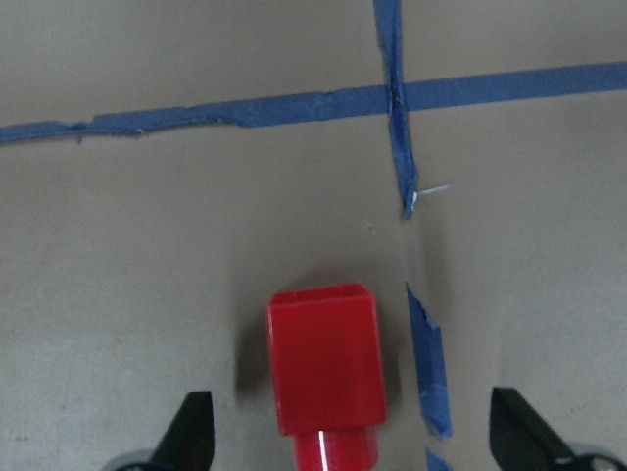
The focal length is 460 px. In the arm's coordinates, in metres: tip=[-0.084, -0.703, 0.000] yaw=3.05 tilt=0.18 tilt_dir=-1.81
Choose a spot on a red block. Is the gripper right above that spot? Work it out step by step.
Red block: at (324, 363)
Where the gripper would land: (349, 399)
Gap right in the image ≈ -0.010 m
Gap up in the image ≈ 0.020 m
Image right, in the arm's axes = (cos(yaw), sin(yaw)) = (cos(3.05), sin(3.05)) = (-0.996, 0.091)
Image up, in the arm's axes = (-sin(yaw), cos(yaw)) = (-0.091, -0.996)
Move = gap right * image right + gap up * image up = -0.010 * (-0.996, 0.091) + 0.020 * (-0.091, -0.996) = (0.008, -0.021) m
New position = tip + move = (-0.084, -0.703) + (0.008, -0.021) = (-0.076, -0.724) m
Length of the move = sqrt(0.008^2 + (-0.021)^2) = 0.022 m
Lined up (within 0.02 m)? 0.022 >= 0.02, so no
